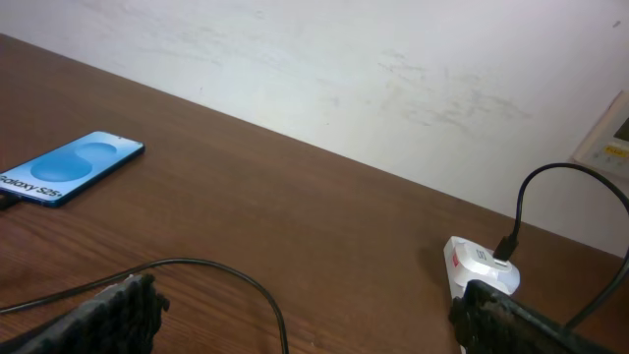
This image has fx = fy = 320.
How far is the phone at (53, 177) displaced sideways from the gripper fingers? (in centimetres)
left: 28.3 centimetres
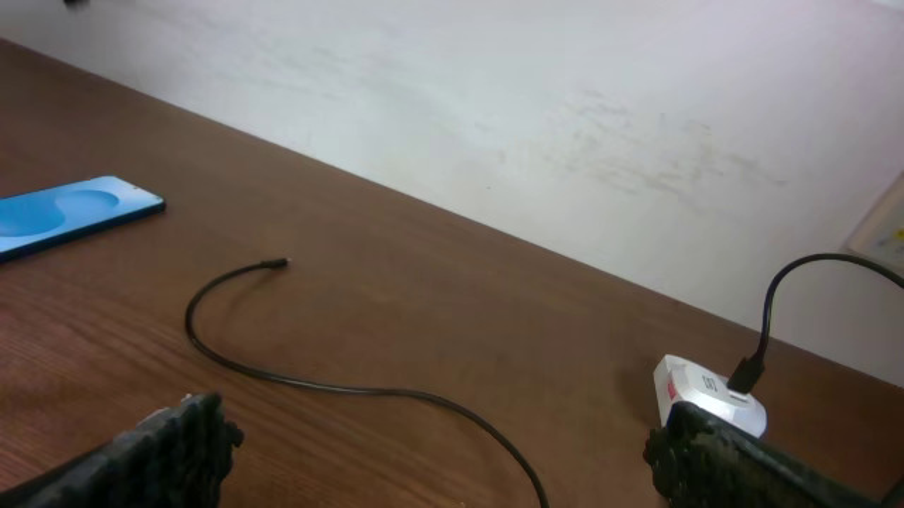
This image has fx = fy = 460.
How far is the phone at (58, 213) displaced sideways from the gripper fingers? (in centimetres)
left: 32.9 centimetres
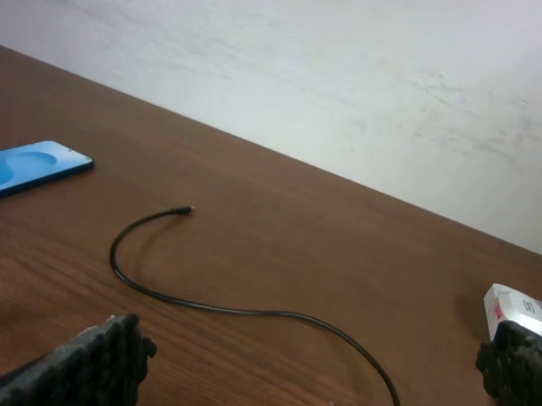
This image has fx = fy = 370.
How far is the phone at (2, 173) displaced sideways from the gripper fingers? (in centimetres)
left: 33.0 centimetres
